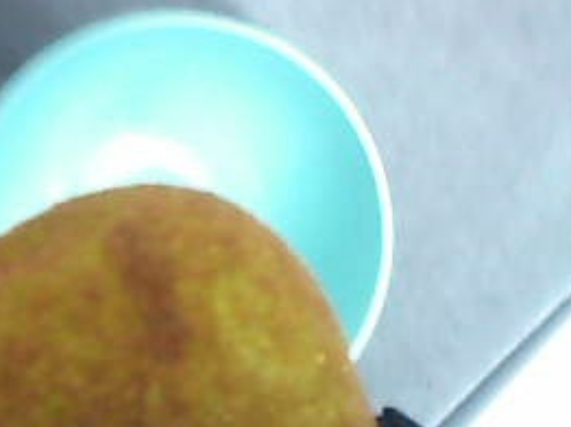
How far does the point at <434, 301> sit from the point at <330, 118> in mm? Around 92 mm
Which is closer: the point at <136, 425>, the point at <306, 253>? The point at <136, 425>
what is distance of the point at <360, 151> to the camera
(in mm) Around 282 mm
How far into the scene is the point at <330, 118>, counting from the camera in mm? Around 284 mm
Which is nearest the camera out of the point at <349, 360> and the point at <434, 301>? The point at <349, 360>
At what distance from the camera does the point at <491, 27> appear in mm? Around 352 mm
